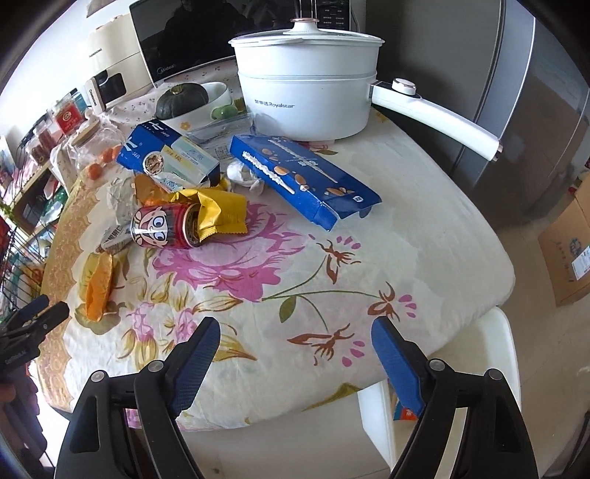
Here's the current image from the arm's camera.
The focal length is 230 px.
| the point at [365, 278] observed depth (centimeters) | 21.2 |
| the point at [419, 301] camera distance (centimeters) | 19.6 |
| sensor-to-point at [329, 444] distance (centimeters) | 36.6 |
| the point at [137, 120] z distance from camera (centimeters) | 39.0 |
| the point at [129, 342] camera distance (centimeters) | 19.0 |
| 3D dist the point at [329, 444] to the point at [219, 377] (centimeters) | 37.8 |
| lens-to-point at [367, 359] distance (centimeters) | 17.5 |
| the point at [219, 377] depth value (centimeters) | 17.4 |
